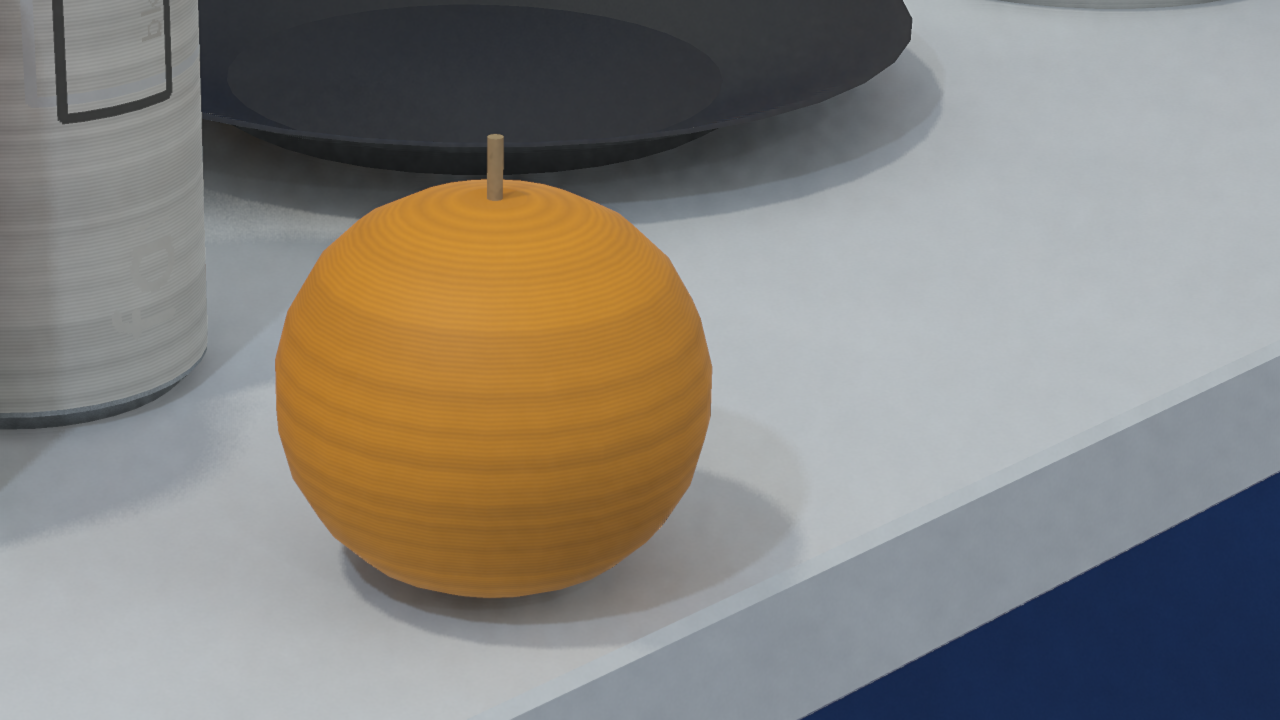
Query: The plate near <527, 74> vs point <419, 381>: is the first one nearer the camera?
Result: no
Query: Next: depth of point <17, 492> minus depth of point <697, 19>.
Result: Roughly -0.249 m.
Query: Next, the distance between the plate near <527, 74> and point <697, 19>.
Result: Straight line: 0.056 m.
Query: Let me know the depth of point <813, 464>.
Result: It's 0.578 m away.
